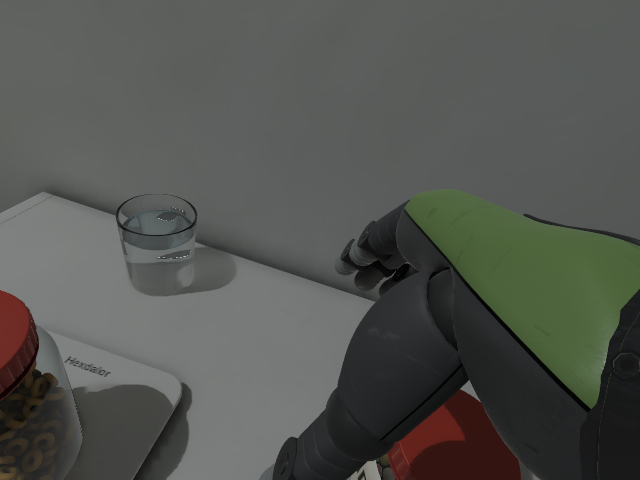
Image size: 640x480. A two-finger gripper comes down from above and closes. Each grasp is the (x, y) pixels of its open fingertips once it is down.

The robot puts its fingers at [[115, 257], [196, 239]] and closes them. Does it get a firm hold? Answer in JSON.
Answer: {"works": true}

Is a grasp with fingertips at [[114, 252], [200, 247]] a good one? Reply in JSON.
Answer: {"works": true}

